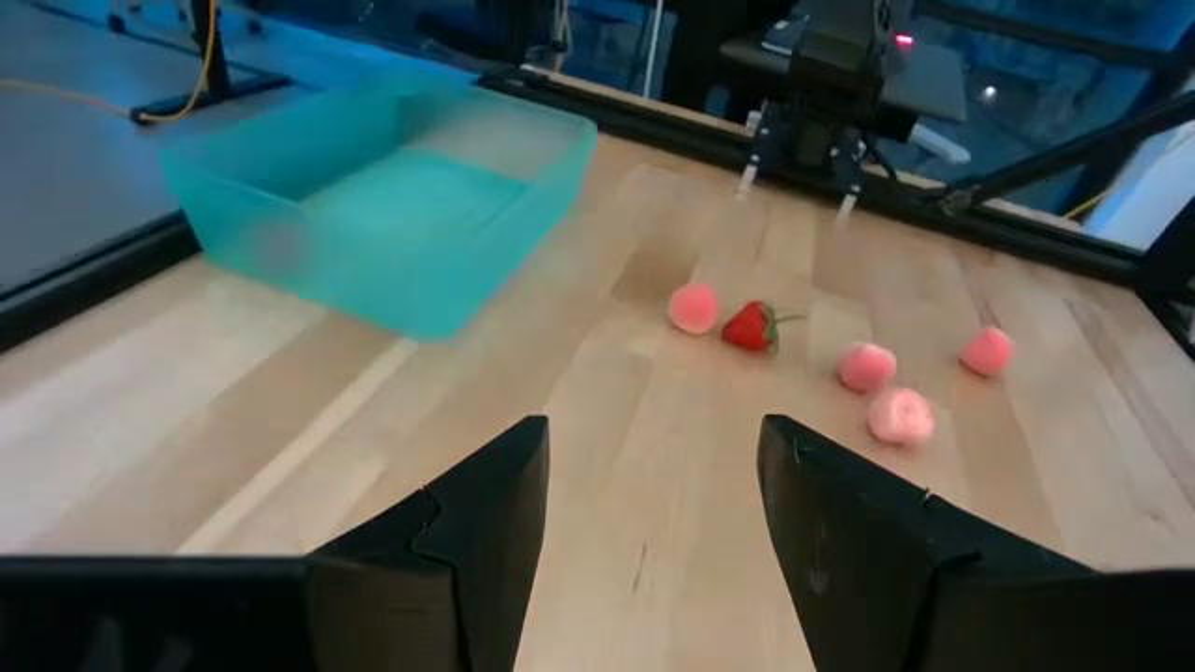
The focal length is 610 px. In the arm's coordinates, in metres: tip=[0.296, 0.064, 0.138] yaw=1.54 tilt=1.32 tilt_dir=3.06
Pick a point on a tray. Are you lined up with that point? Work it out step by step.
Tray: pixel (374, 187)
Spot straight below the gripper: below the image
Offset right in the image: about -0.170 m
Offset up in the image: about 0.381 m
Image right, in the arm's axes = (cos(yaw), sin(yaw)) = (cos(1.54), sin(1.54)) = (0.031, 1.000)
Image up, in the arm's axes = (-sin(yaw), cos(yaw)) = (-1.000, 0.031)
Move = offset right * image right + offset up * image up = -0.170 * (0.031, 1.000) + 0.381 * (-1.000, 0.031) = (-0.386, -0.158) m
New position = tip + move = (0.296, 0.064) + (-0.386, -0.158) = (-0.090, -0.094) m
Length of the move = sqrt((-0.386)^2 + (-0.158)^2) = 0.417 m
Lined up (within 0.02 m)? 0.417 >= 0.02, so no
